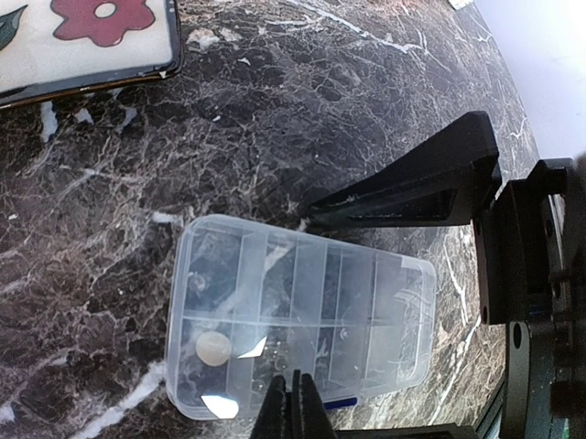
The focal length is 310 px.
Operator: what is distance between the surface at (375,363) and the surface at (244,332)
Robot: 78 mm
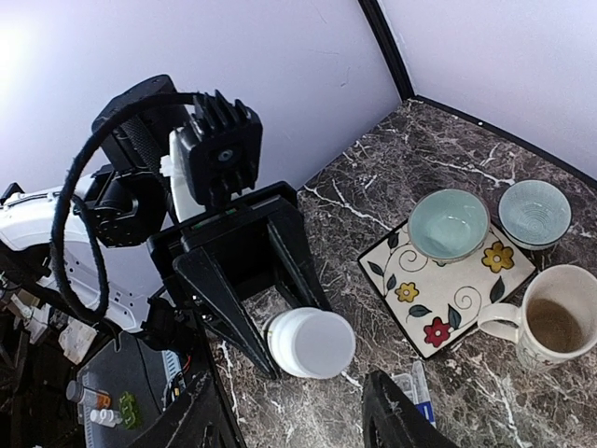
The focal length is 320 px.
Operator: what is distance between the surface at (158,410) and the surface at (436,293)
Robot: 573 mm
